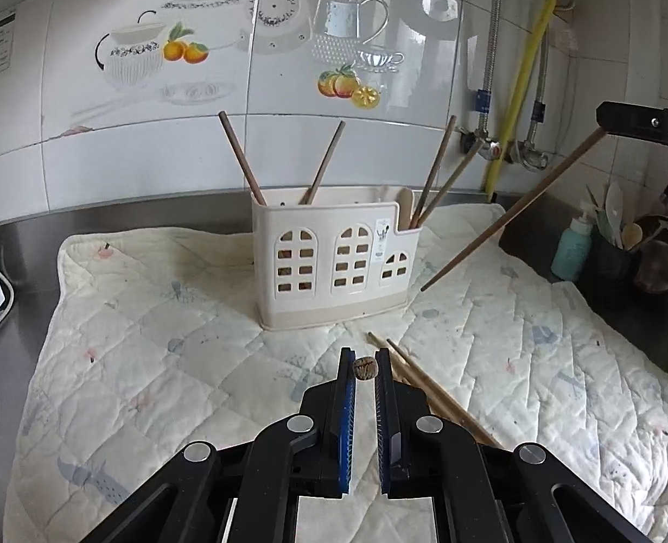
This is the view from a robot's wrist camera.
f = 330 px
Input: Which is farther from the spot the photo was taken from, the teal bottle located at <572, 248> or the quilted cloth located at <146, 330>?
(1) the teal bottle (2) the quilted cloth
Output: 1
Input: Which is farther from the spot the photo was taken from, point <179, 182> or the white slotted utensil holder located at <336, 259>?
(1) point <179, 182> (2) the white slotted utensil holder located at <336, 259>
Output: 1
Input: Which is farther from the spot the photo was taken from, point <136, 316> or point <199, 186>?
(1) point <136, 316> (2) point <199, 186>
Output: 2
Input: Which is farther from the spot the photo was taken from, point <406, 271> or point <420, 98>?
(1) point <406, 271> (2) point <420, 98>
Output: 2
